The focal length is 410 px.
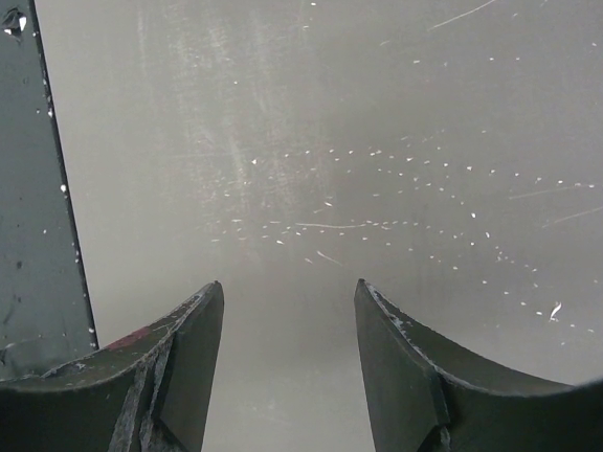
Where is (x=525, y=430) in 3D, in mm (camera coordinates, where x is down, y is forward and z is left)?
(24, 47, -26)

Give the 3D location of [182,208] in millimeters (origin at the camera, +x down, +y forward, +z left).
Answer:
(-12, 281, 81)

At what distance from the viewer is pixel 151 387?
7.3 cm

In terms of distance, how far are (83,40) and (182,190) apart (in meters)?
0.127

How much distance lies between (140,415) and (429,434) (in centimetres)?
4.9

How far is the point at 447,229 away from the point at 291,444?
0.180 meters

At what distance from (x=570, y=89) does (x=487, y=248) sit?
0.376 feet

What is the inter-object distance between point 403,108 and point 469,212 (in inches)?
3.19

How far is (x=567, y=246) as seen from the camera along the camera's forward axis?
264mm

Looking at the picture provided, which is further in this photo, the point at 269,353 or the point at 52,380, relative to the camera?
the point at 269,353

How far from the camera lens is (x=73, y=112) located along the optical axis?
28.6 centimetres

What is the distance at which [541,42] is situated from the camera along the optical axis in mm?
266

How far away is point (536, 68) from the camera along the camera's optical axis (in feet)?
0.872

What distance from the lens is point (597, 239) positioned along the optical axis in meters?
0.263

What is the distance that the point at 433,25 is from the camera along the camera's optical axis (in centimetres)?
27.0

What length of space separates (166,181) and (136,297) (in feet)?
0.274

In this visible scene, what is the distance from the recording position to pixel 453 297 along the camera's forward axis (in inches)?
10.58

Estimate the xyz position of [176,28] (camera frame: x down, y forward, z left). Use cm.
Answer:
(-13.5, 28.2, 8.6)

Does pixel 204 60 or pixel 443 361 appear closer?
pixel 443 361

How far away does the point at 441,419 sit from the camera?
0.064 m

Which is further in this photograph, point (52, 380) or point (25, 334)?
point (25, 334)
